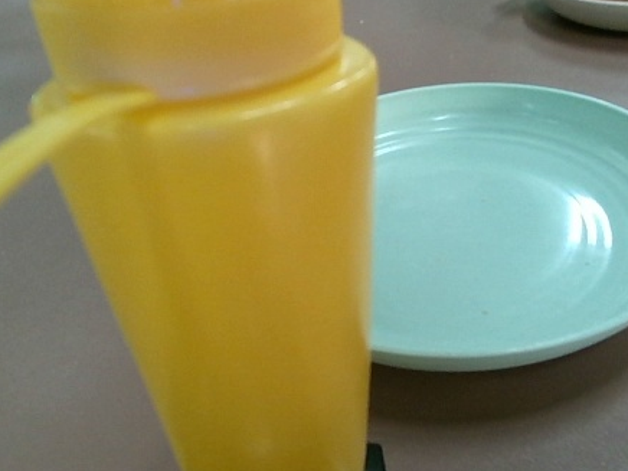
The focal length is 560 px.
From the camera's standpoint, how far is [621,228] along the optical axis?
22.4cm

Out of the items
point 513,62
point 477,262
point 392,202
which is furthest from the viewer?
point 513,62

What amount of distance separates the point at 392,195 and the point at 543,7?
0.983 feet

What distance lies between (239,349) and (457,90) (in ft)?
0.890

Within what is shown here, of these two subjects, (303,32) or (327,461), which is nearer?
(303,32)

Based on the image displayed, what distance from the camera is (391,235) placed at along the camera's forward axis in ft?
0.824

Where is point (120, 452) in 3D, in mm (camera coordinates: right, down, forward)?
(-68, 76, 192)

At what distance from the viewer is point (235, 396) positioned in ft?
0.263

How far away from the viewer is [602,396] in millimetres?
174

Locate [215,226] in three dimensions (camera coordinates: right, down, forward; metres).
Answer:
(-0.011, -0.001, 0.065)

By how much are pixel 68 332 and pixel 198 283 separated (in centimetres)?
20.6

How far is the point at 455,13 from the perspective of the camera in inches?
19.35

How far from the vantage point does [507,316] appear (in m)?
0.200

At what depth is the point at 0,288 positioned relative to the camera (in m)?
0.284

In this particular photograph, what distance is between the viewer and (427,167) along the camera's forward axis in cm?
28.9

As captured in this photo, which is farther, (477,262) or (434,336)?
(477,262)

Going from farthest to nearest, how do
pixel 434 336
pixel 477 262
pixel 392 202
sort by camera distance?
1. pixel 392 202
2. pixel 477 262
3. pixel 434 336

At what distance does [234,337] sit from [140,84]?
3.3 centimetres

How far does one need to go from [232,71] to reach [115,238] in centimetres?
2.4

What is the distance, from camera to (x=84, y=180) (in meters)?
0.064

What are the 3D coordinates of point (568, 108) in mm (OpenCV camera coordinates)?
(129, -64, 281)

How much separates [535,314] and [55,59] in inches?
7.01

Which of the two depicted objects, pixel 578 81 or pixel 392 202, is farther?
pixel 578 81
